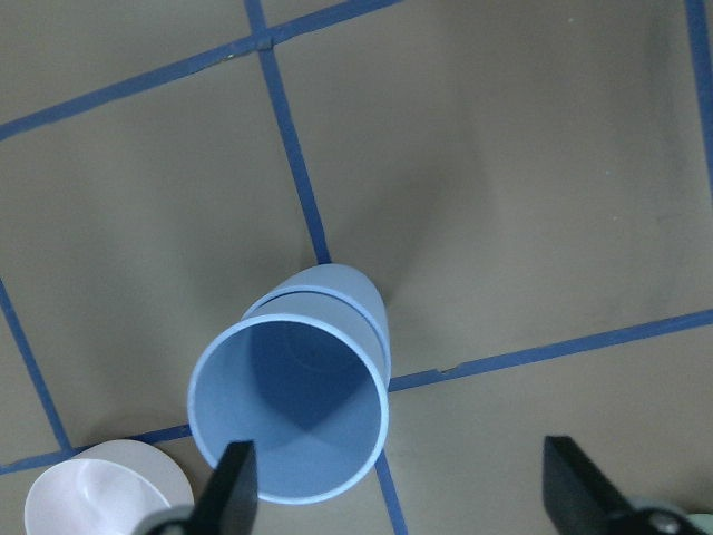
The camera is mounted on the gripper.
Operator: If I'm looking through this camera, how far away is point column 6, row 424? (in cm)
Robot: 40.4 centimeters
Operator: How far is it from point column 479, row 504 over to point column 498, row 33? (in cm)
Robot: 31.5 centimeters
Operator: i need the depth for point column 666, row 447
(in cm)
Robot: 34.8 centimeters
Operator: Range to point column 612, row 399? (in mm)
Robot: 344 millimeters
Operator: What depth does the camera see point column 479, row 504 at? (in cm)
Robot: 37.3 centimeters
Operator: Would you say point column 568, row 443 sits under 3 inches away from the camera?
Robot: no
